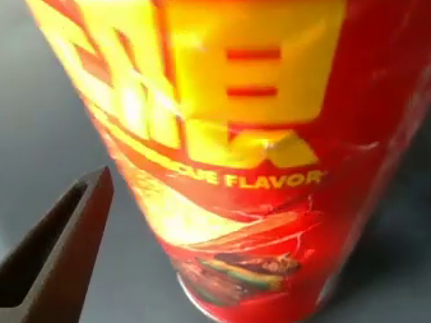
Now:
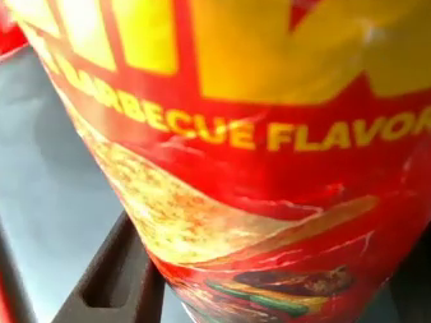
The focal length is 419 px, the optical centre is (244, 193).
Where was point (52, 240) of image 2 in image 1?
out of view
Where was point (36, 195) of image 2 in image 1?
out of view
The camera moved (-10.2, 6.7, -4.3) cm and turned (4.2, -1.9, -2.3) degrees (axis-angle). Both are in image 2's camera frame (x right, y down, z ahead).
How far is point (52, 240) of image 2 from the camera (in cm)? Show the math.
Same point in image 1: out of view, so can't triangulate
Estimated depth ≈ 19.7 cm
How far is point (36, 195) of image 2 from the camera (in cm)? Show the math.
Same point in image 1: out of view, so can't triangulate
Estimated depth ≈ 21.1 cm
